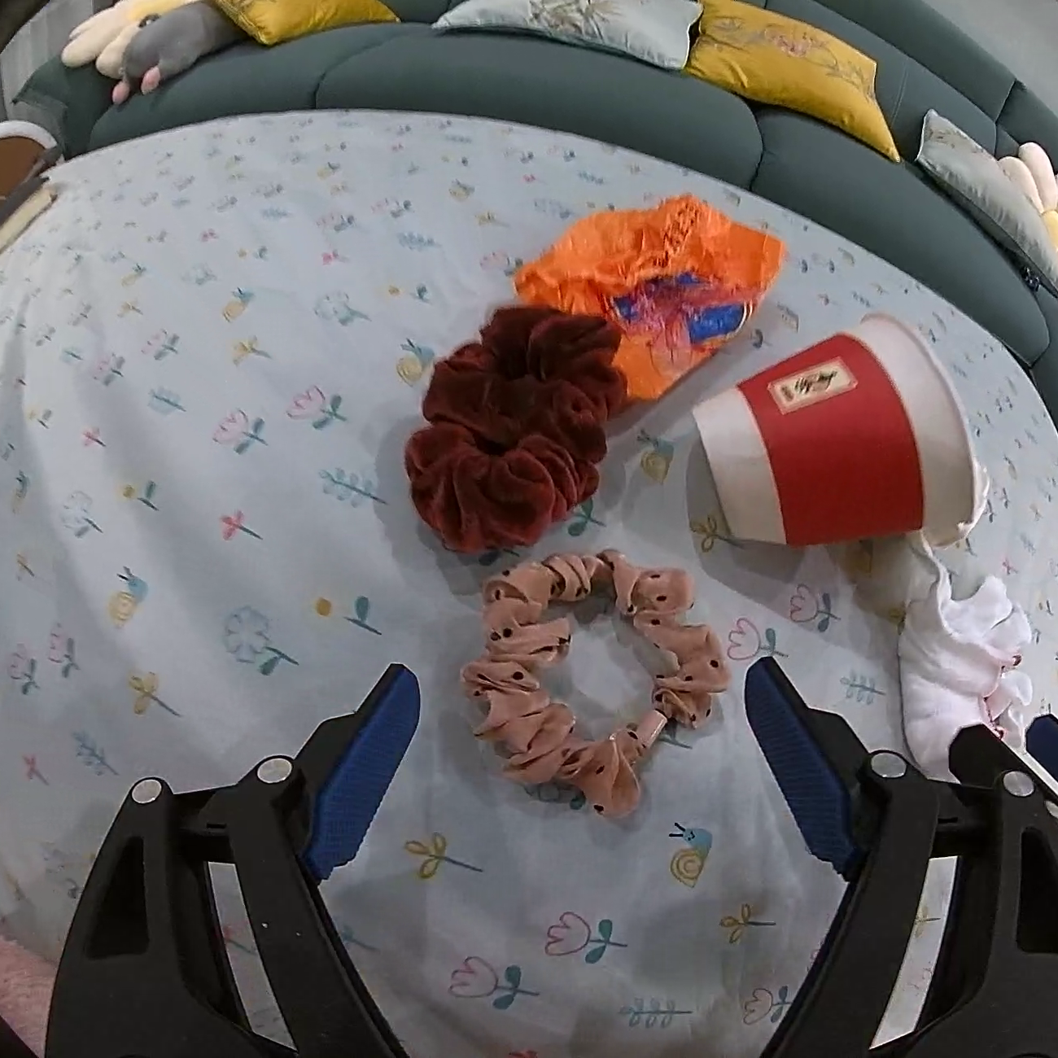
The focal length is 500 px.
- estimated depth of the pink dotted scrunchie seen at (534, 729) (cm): 12
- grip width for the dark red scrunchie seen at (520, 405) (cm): 6
